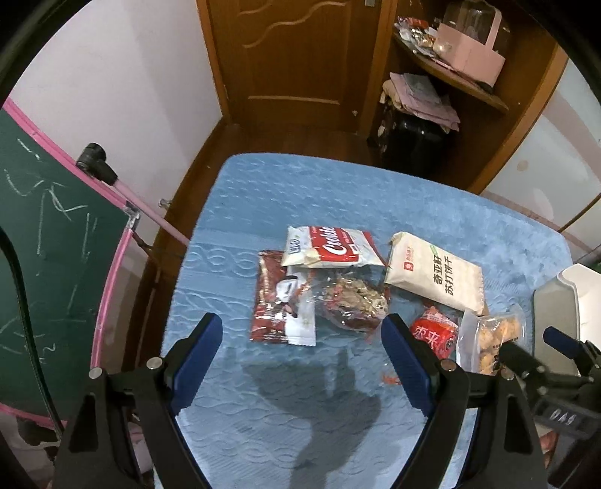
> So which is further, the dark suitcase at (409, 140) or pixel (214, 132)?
Pixel (214, 132)
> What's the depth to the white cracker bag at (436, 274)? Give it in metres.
0.186 metres
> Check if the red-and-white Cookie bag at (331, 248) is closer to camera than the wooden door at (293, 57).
Yes
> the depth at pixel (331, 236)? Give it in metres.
0.195 metres
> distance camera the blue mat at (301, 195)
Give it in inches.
9.3 inches
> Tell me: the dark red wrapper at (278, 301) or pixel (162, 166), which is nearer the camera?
The dark red wrapper at (278, 301)
